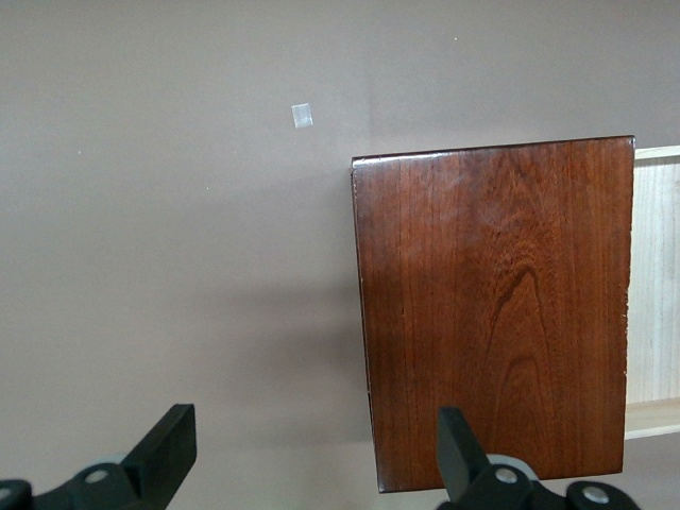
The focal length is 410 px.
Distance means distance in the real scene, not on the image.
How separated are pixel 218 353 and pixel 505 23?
0.609 metres

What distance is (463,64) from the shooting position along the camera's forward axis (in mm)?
549

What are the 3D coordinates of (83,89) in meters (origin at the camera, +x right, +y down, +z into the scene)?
(-0.349, -0.228, 0.548)

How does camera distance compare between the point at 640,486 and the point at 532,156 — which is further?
the point at 640,486

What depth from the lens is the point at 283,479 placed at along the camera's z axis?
0.652m

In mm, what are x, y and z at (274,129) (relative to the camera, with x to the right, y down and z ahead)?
(-94, -178, 561)

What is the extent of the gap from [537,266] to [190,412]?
338 mm

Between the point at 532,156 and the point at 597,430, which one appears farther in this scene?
the point at 597,430

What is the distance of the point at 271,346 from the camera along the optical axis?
613mm

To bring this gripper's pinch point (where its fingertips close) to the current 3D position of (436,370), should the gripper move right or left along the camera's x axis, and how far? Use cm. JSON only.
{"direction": "right", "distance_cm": 10.1}

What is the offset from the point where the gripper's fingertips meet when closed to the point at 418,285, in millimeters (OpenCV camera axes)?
(80, -38, 222)

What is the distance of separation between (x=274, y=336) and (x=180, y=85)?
372 millimetres

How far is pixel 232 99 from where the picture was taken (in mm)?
553

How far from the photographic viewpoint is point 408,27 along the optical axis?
1.774ft

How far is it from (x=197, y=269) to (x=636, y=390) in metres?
0.604

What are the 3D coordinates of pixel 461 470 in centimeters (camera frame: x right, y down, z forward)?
(3.4, 6.0, 11.6)

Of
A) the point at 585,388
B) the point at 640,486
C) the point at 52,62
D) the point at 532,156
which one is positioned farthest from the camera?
the point at 640,486

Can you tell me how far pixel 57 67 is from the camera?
0.543 m

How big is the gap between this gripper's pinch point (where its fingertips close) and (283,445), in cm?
53.5

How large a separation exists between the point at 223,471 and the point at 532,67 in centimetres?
74.9

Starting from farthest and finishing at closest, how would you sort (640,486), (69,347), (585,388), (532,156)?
(640,486) > (69,347) > (585,388) > (532,156)

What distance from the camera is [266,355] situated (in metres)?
0.615

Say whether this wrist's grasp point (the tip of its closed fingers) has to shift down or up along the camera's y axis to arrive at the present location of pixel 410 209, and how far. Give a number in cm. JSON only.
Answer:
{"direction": "up", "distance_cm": 10.7}

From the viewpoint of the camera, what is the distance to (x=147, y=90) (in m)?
0.550

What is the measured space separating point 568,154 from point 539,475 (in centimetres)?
32.3

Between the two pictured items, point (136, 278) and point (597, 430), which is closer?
point (597, 430)

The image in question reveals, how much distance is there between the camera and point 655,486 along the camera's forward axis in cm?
65.6
